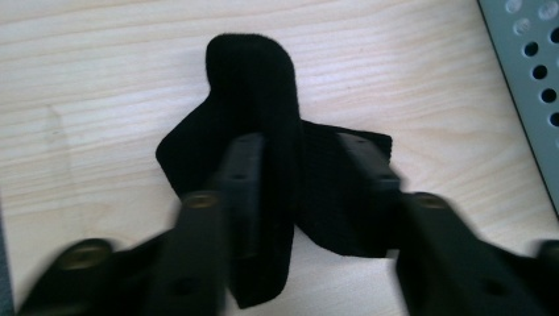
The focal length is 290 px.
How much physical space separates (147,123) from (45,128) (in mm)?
52

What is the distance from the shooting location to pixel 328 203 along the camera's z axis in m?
0.162

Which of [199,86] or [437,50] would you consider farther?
[437,50]

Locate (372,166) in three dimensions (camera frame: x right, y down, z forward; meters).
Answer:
(0.028, 0.002, 0.085)

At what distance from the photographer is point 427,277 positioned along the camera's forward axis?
6.2 centimetres

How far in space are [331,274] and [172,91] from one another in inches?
5.46

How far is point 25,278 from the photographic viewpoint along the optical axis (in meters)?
0.141

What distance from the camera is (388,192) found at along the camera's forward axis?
3.05 inches

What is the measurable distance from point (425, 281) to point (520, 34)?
0.192 meters

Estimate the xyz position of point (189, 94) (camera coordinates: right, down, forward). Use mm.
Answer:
(-52, -37, 164)

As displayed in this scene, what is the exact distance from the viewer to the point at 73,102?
6.11 inches

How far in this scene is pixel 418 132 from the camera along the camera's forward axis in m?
0.181

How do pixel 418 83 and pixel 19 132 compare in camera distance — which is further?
pixel 418 83

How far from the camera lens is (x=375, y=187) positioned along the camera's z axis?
0.255 ft

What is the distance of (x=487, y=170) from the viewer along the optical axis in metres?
0.184

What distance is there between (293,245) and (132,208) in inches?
3.54
